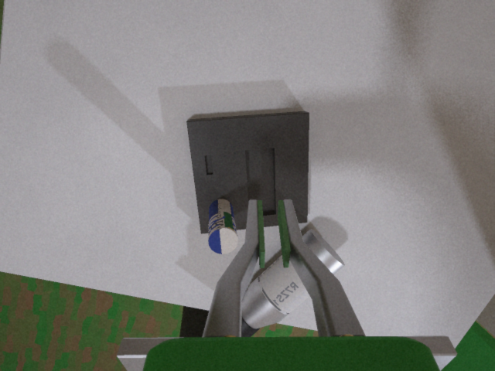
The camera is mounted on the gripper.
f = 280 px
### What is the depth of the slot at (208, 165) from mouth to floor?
0.003 m.

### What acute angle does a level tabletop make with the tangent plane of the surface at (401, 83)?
0°.

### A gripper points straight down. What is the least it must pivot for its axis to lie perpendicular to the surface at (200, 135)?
0°.

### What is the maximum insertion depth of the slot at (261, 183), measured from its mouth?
0.008 m.

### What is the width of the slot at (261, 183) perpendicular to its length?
0.024 m.

